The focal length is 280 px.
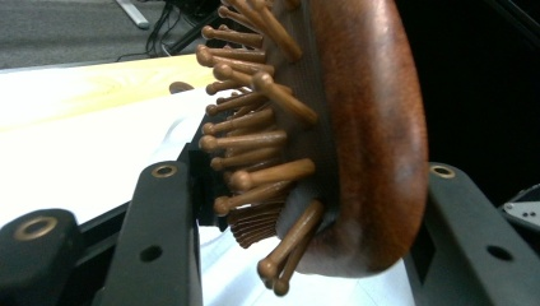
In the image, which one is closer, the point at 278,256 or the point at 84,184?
the point at 278,256

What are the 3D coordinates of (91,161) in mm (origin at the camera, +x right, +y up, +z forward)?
(-201, -9, 308)

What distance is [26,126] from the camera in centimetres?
29.9

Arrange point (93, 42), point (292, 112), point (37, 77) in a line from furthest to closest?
point (93, 42), point (37, 77), point (292, 112)

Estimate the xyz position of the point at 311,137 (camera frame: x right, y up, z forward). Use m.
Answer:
(0.011, 0.005, 0.077)

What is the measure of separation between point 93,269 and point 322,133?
6.7 centimetres

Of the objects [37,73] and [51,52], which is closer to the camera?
[37,73]

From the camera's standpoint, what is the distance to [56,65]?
1147 mm

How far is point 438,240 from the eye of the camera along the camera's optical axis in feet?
0.218

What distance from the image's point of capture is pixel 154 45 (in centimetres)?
154.4

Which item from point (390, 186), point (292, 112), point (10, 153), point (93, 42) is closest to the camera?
point (390, 186)

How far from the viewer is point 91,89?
1.253 ft

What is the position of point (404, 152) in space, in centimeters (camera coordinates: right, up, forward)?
(2.7, 0.0, 5.4)

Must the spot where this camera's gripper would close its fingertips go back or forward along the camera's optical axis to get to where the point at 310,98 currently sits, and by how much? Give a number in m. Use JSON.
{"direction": "back", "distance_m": 0.032}

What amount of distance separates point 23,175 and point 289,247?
315 mm

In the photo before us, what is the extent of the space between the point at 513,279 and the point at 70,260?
9.2 cm

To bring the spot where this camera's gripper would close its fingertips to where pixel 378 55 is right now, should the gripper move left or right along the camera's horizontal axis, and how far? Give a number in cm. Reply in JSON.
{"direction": "right", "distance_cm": 1.7}

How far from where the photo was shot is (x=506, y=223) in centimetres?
6.4

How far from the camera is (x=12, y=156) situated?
0.273 m

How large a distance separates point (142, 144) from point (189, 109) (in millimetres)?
104

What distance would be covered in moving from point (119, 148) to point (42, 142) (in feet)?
0.240

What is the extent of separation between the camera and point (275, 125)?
9.2cm

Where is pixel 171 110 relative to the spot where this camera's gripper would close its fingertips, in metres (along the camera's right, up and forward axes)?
(-0.152, 0.059, 0.303)

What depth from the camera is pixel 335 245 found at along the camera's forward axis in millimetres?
70

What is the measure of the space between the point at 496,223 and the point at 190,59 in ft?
1.832

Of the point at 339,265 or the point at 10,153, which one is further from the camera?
the point at 10,153

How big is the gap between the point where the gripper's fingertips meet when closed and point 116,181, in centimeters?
27.1
